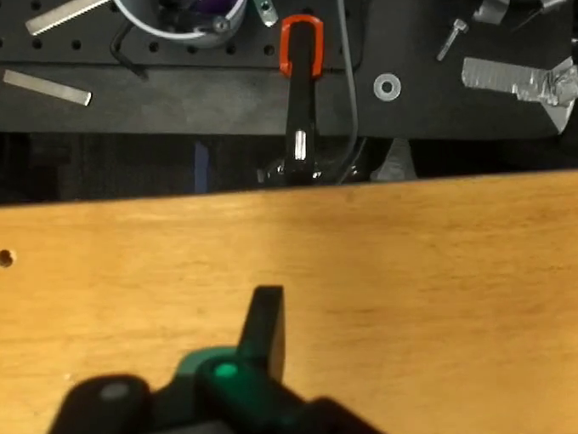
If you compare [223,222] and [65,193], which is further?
[65,193]

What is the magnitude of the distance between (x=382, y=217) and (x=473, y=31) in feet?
0.602

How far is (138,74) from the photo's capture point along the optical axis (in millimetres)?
429

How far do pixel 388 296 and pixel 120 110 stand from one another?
229 millimetres

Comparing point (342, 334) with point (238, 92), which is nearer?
point (342, 334)

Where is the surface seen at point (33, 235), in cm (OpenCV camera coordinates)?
(-12.7, 0.9, 32.3)

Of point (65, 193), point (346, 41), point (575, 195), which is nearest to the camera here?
point (575, 195)

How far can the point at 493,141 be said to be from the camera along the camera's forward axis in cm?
47.7

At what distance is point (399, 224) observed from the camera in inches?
12.52

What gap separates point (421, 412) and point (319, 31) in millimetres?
245

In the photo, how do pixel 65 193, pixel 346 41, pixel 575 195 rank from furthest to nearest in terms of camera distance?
1. pixel 65 193
2. pixel 346 41
3. pixel 575 195

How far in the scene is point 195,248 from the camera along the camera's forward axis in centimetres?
32.2

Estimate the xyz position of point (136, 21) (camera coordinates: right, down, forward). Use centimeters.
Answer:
(-8.0, -10.3, 33.7)

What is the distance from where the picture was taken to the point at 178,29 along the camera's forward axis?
1.231 ft

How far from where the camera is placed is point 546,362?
0.323 meters

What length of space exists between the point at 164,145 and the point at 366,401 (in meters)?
0.879

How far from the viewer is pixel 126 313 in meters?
0.325

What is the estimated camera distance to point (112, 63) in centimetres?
42.5

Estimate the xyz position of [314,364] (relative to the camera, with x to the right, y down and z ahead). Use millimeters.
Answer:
(14, 77, 325)

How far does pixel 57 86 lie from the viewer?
43.0cm

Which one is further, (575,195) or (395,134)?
(395,134)

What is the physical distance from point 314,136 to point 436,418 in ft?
0.623

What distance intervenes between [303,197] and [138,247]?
0.286 ft
